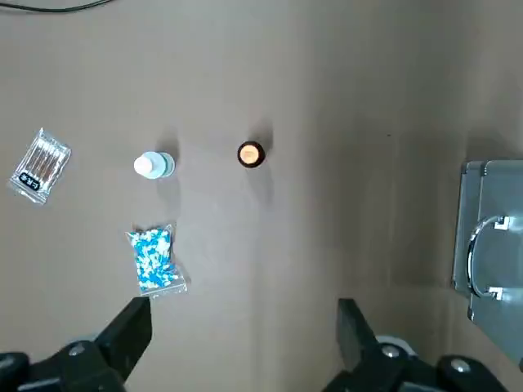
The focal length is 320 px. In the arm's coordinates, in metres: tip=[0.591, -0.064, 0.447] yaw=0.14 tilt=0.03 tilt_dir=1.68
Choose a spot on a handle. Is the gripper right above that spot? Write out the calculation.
Handle: at (500, 220)
Spot straight below the gripper: (262, 204)
Gap right in the picture ≈ 0.320 m
Gap up in the picture ≈ -0.004 m
Picture right, in the arm's axes = (cos(yaw), sin(yaw)) = (cos(0.14), sin(0.14)) = (0.990, 0.140)
Picture up, in the arm's axes = (-sin(yaw), cos(yaw)) = (-0.140, 0.990)
Move = gap right * picture right + gap up * picture up = 0.320 * (0.990, 0.140) + (-0.004) * (-0.140, 0.990) = (0.317, 0.041) m
Target = tip + move = (0.591, -0.064) + (0.317, 0.041) = (0.908, -0.023) m
Length of the move = sqrt(0.317^2 + 0.041^2) = 0.320 m
Lined up (within 0.02 m)? 0.320 >= 0.02, so no
